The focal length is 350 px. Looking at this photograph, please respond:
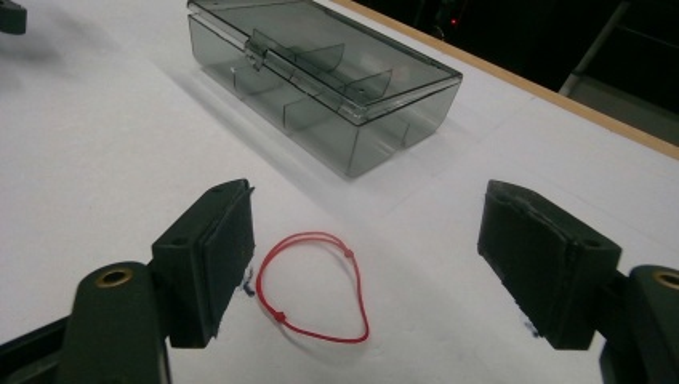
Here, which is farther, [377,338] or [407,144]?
[407,144]

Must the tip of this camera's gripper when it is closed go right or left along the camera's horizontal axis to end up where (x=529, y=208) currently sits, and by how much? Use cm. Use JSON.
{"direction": "right", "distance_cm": 3.6}

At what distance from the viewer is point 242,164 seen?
0.721 feet

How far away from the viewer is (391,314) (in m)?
0.16

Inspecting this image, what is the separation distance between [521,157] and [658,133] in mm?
1503

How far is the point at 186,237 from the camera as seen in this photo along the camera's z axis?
6.8cm

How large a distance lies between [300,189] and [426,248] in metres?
0.08

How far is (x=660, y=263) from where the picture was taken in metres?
0.22

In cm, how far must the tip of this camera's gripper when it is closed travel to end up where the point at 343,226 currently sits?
8.5

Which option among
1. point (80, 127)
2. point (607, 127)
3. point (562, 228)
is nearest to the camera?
point (562, 228)

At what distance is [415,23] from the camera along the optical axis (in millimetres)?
1650

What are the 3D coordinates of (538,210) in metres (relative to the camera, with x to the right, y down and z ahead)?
(0.046, 0.004, 0.080)

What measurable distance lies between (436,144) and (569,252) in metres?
0.21

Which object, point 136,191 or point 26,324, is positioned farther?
point 136,191

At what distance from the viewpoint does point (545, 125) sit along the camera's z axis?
0.33 metres

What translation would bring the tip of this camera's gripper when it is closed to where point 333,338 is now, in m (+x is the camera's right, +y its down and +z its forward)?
(-0.011, 0.056, 0.035)

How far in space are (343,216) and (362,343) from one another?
0.07 meters

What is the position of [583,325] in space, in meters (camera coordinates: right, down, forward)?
(0.049, 0.027, 0.070)

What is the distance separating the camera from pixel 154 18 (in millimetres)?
361

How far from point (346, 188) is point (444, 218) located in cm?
6.3

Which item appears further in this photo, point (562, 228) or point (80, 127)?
point (80, 127)

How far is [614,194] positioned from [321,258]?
239mm

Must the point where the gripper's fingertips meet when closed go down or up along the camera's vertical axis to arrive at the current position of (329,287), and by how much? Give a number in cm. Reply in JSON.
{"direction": "down", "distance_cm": 3.9}

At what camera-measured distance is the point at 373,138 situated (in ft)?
0.69

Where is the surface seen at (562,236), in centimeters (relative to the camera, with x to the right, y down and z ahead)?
(4.5, 0.9, 7.0)

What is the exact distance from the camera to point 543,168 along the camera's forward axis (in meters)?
0.28

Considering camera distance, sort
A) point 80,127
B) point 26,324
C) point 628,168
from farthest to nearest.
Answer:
point 628,168
point 80,127
point 26,324
